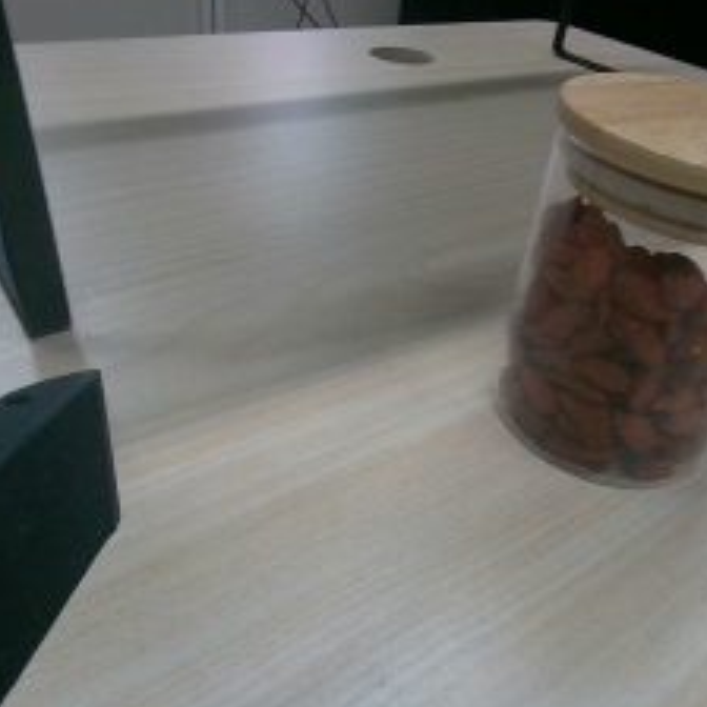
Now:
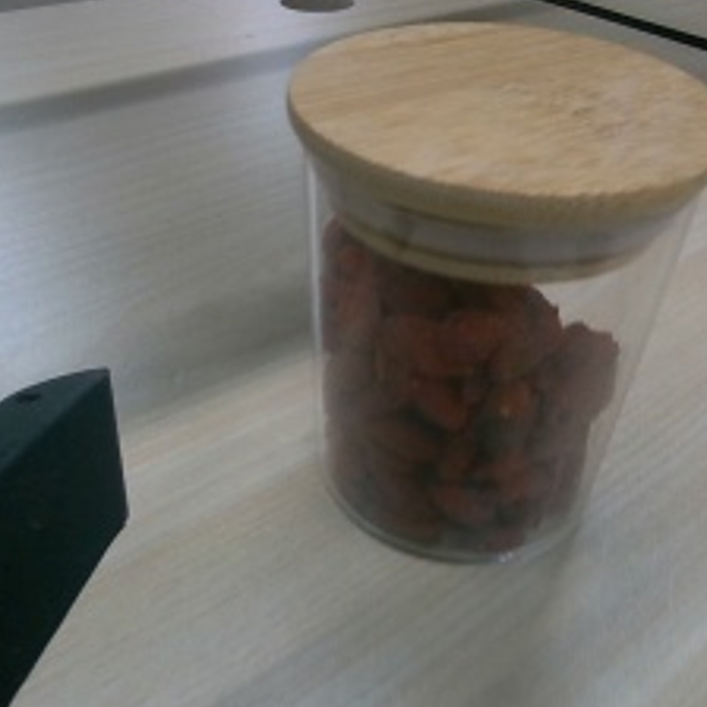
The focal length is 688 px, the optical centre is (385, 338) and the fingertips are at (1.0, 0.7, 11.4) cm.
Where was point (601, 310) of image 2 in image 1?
out of view
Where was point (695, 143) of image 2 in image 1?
out of view
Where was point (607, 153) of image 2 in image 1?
out of view
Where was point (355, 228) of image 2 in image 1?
[608, 204]
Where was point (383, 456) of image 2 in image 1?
[583, 388]
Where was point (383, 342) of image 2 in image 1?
[611, 293]
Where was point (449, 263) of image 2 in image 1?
[689, 232]
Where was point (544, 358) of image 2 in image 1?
out of view
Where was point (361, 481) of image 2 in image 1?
[551, 414]
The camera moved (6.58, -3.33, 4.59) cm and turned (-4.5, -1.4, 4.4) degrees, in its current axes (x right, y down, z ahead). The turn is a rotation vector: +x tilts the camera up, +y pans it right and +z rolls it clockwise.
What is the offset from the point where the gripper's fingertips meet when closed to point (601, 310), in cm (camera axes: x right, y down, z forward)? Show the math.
Match in image 1: out of view, so can't triangulate
Estimated depth ≈ 13.2 cm
Right of the camera = (x − centre x) × depth / focal length = (601 − 385) × 13.2 / 688 = 4.1 cm
Down from the camera = (y − centre y) × depth / focal length = (310 − 338) × 13.2 / 688 = -0.5 cm
From the fingertips = (right, down, depth) − fingertips = (4.1, -0.5, 13.2) − (1.0, 0.7, 11.4) = (3.1, -1.2, 1.8) cm
Between the fingers? no
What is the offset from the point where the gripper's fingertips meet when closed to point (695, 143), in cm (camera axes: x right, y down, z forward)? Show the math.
Match in image 1: out of view, so can't triangulate
Estimated depth ≈ 12.6 cm
Right of the camera = (x − centre x) × depth / focal length = (695 − 385) × 12.6 / 688 = 5.7 cm
Down from the camera = (y − centre y) × depth / focal length = (143 − 338) × 12.6 / 688 = -3.6 cm
From the fingertips = (right, down, depth) − fingertips = (5.7, -3.6, 12.6) − (1.0, 0.7, 11.4) = (4.7, -4.3, 1.2) cm
Between the fingers? no
